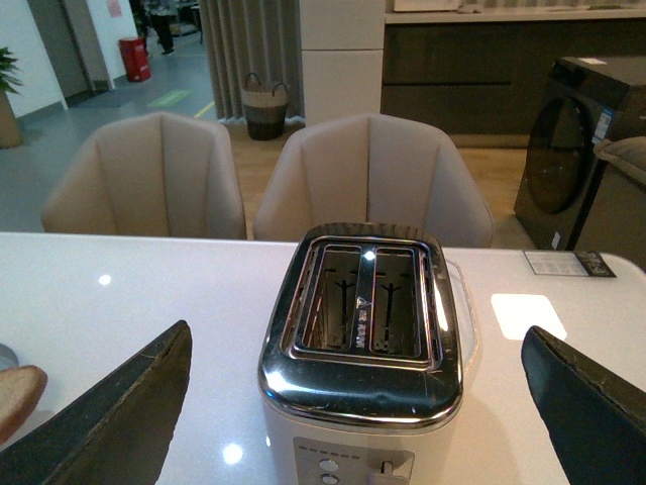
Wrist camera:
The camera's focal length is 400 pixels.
Point to a toaster.
Answer: (363, 404)
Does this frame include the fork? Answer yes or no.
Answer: No.
how far away is the bread from the camera in this shot
A rough figure will do.
Answer: 401 millimeters.
nearer the camera? the spot at (185, 435) or the spot at (469, 209)
Answer: The spot at (185, 435).
checking depth order, the spot at (4, 323) or the spot at (315, 440) nearer the camera?
Answer: The spot at (315, 440).
